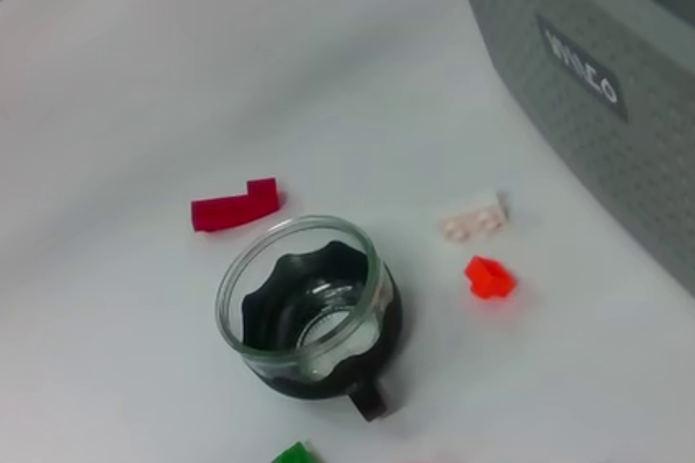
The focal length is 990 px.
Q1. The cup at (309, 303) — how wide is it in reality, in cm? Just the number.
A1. 8.4

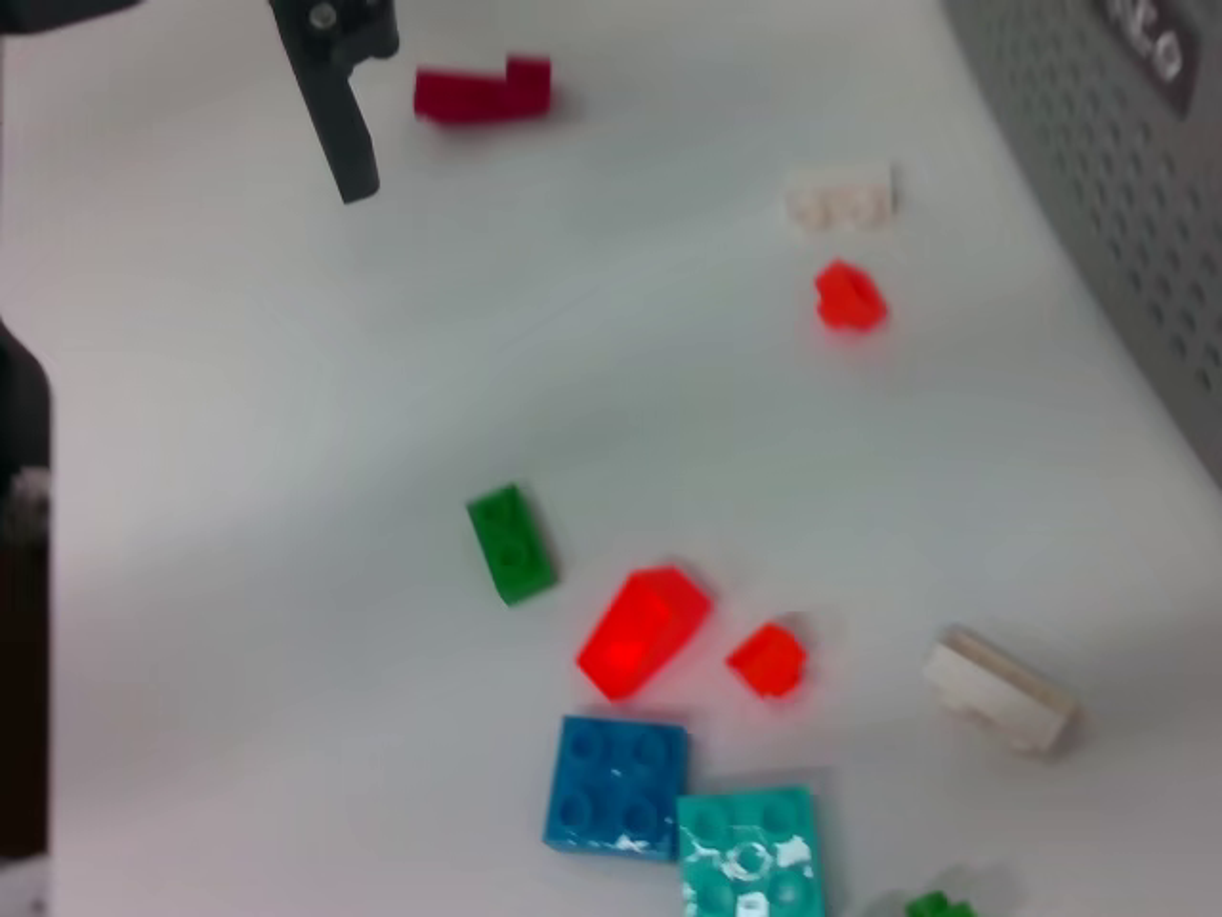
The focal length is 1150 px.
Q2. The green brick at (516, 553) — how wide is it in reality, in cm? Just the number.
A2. 1.6

